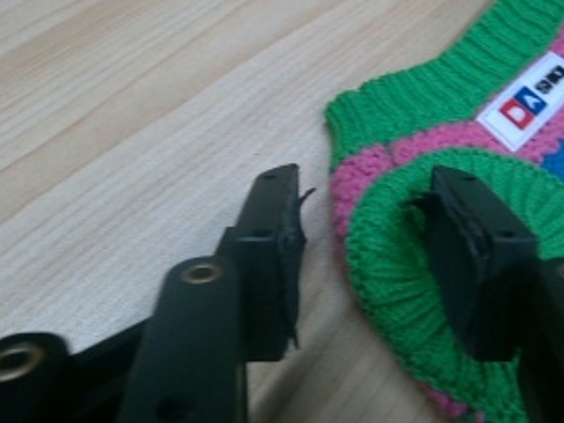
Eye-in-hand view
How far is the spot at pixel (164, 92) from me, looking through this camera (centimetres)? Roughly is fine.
Approximately 14 centimetres.
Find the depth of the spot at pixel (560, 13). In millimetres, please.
Approximately 132 millimetres.
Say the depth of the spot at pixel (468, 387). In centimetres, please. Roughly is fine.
Approximately 8 centimetres.
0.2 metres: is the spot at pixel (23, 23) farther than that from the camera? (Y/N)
N.
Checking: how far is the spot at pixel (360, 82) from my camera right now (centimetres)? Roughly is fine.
Approximately 14 centimetres.
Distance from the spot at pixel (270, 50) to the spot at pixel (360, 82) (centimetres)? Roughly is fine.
Approximately 3 centimetres.
